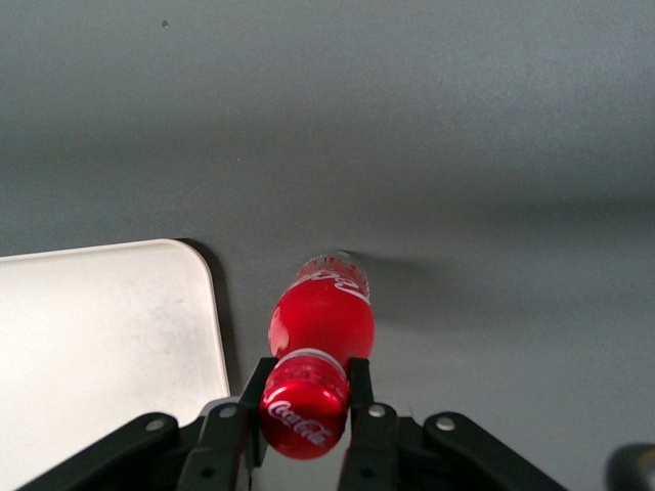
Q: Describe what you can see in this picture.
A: A red Coca-Cola bottle is between the black fingers of a gripper above a grey surface, with a flat white item on the left.
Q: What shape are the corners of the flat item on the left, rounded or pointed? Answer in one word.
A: Rounded
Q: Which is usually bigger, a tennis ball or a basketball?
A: A basketball
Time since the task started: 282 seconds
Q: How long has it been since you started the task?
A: It has been 282 seconds since I started the task.
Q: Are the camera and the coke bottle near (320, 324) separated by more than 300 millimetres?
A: no
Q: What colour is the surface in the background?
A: The surface is grey.
